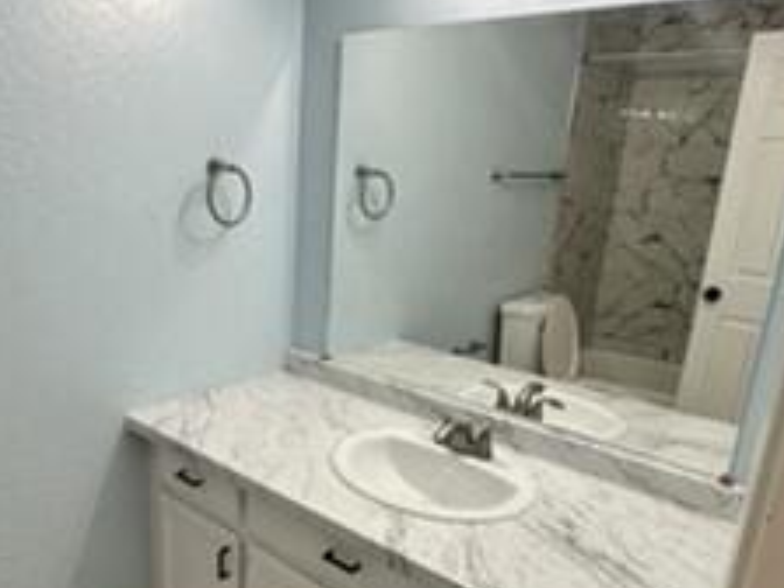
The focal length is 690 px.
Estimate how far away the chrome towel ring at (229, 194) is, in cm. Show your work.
Endpoints: (226, 159), (226, 232)
Physical size ≈ 19.8 cm
Size in the image = 232 - 159 = 73 px
Depth = focal length · physical size / size in the image = 690 · 19.8 / 73 = 187.2 cm
